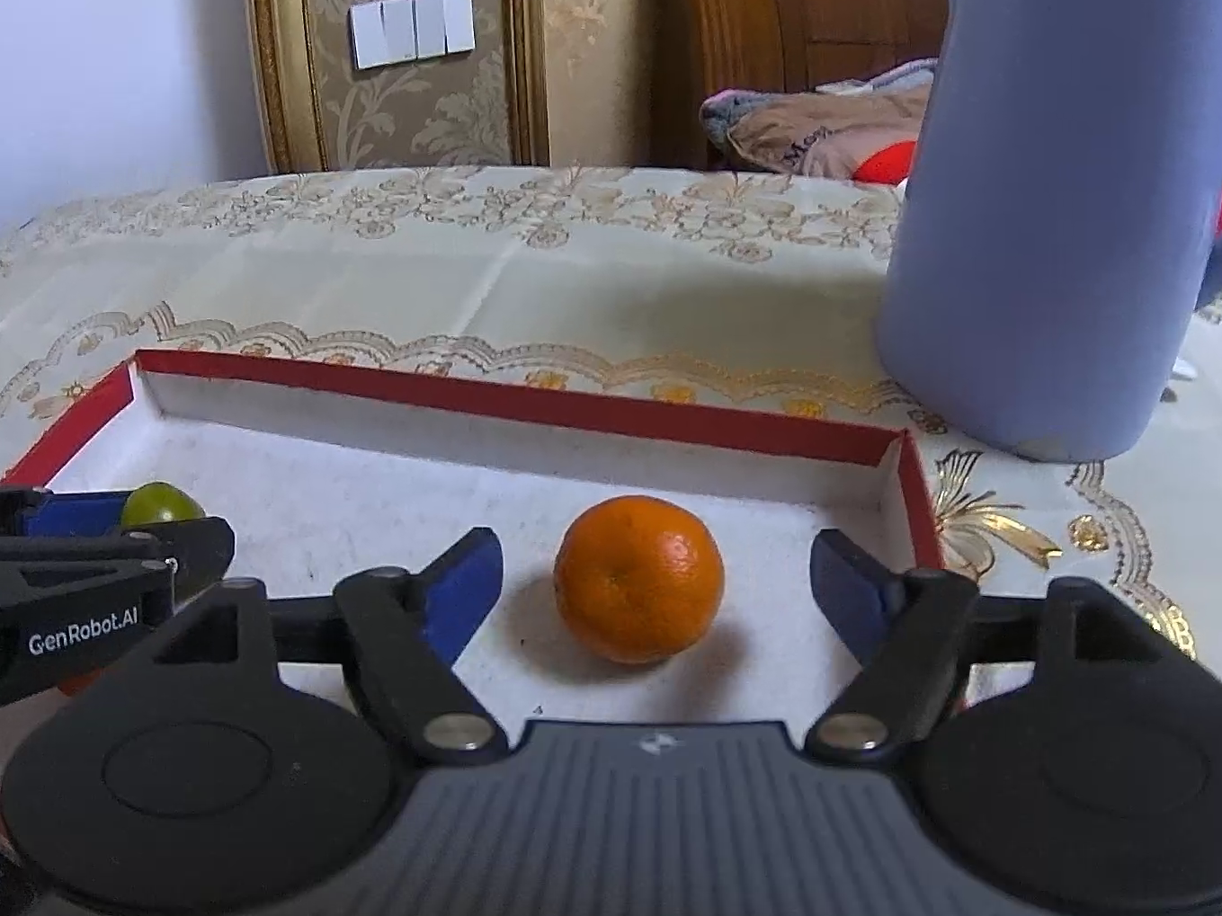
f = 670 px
The distance between the camera and the orange comes out to 16 centimeters.
The physical width of the orange comes out to 4 centimeters.
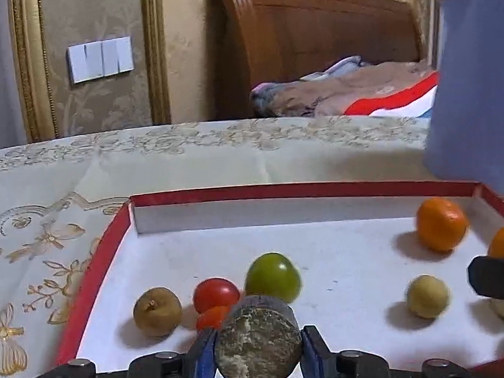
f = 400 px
The distance between the camera and the brown fruit located at (157, 311) comes out to 21 centimeters.
The physical width of the brown fruit located at (157, 311) comes out to 3 centimeters.
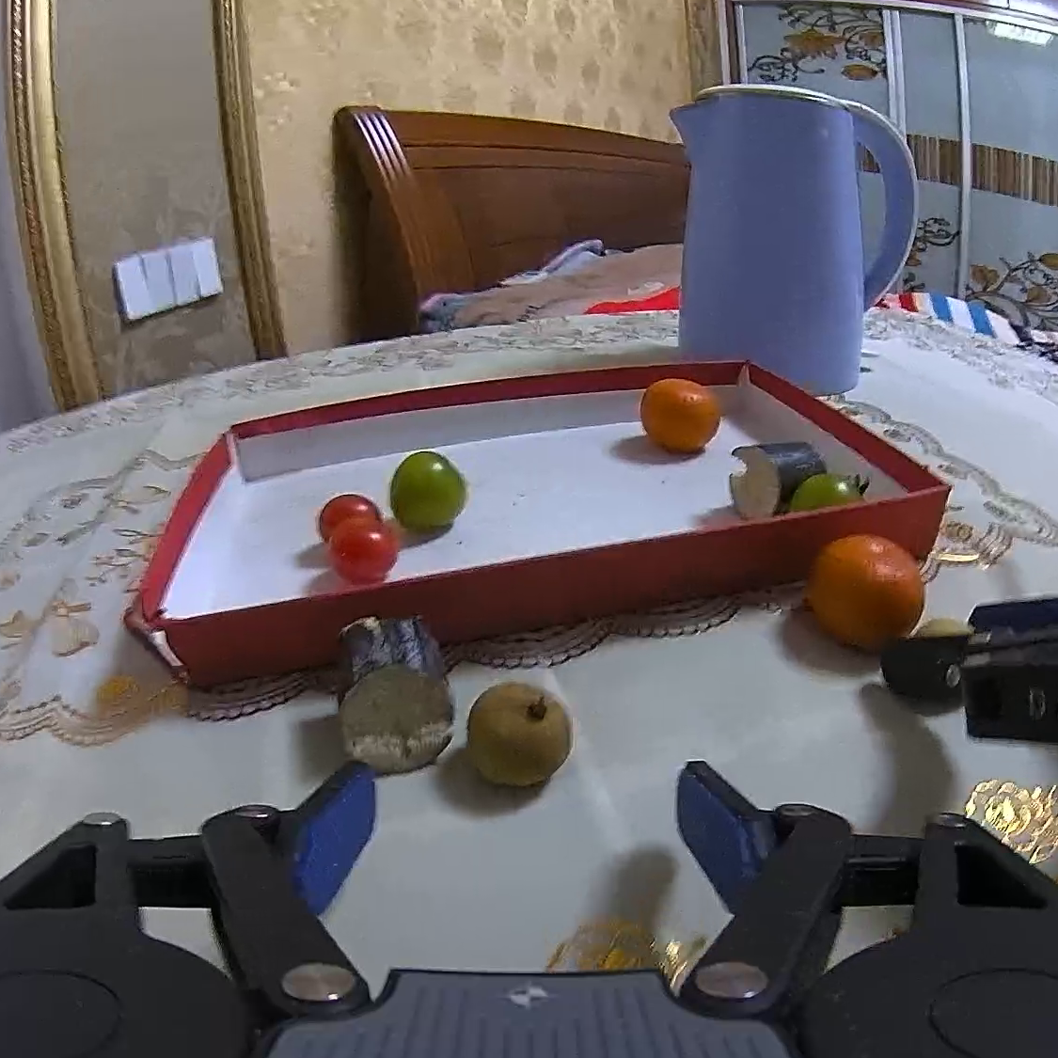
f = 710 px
The distance between the camera and the wardrobe comes out to 226 centimeters.
The physical width of the brown longan comes out to 3 centimeters.
